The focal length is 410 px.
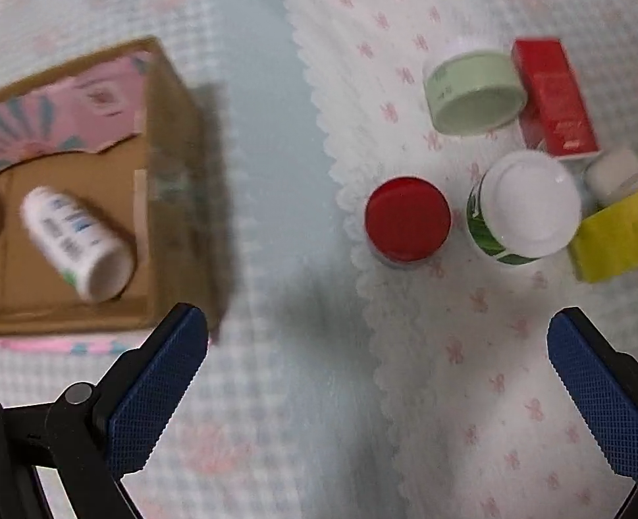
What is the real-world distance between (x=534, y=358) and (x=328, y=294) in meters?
0.147

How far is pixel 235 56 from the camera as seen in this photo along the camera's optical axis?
307 mm

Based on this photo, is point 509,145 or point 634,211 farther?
point 509,145

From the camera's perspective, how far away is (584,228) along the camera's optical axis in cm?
23.1

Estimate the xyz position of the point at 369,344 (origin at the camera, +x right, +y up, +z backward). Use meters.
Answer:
(0.031, -0.055, -0.256)

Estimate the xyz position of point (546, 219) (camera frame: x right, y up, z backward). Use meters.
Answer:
(0.143, 0.022, -0.227)

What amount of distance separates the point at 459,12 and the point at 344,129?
0.541 feet

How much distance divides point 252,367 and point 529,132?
260 millimetres

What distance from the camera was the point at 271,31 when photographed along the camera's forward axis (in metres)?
0.309

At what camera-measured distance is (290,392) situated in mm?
253

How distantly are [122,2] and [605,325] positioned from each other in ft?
1.790

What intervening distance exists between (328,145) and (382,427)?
19.7 cm

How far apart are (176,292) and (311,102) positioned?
0.573 feet

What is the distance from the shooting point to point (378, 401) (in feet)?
0.813

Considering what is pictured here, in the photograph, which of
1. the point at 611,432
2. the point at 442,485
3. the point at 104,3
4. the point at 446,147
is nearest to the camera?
the point at 611,432

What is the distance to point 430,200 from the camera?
0.241 metres

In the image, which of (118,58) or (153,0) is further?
(153,0)

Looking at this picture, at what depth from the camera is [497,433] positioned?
235mm

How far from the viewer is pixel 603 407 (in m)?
0.070

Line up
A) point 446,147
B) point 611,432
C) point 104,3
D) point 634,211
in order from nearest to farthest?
point 611,432 → point 634,211 → point 446,147 → point 104,3

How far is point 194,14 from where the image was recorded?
1.057 feet

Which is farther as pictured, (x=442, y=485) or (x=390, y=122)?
(x=390, y=122)

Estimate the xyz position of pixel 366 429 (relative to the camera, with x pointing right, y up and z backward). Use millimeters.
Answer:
(27, -111, -245)
